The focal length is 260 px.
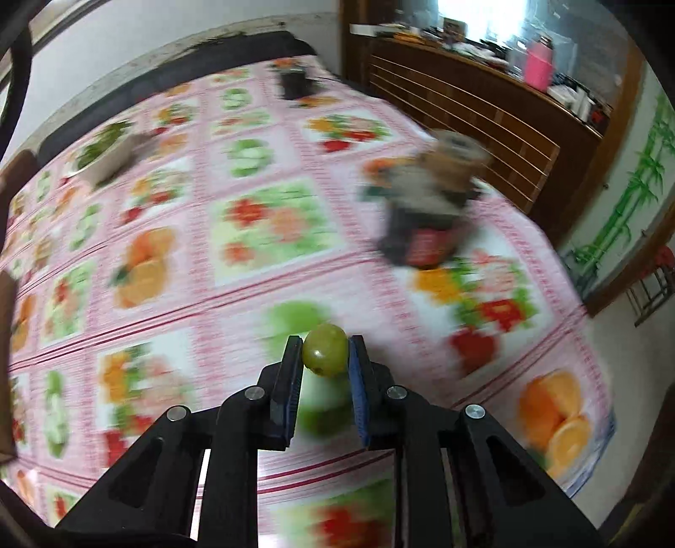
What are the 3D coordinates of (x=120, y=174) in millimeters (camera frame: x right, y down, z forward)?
(-318, -159, 288)

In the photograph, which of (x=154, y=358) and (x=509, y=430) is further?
(x=154, y=358)

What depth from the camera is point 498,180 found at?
63.9cm

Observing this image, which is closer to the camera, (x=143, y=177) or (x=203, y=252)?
(x=203, y=252)

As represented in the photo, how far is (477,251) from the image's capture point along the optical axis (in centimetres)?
17.4

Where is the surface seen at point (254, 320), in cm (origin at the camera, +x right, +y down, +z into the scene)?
(-4.4, 2.8, 16.0)

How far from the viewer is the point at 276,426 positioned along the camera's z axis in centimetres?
7.0

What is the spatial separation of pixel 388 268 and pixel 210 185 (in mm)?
199

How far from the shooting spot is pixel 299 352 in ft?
0.359

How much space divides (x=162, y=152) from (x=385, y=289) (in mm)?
374

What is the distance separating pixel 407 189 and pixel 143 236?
23.8 cm

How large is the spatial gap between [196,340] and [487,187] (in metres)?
0.279

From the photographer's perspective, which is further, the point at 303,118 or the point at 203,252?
the point at 303,118

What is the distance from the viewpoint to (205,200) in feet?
0.755

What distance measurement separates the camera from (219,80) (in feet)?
1.313

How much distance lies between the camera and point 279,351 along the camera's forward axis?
148 millimetres

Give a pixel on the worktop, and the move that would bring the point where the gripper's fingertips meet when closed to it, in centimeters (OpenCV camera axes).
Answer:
(236, 304), offset (-5.9, -1.6, 3.6)

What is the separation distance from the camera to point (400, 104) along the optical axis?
89.4 centimetres
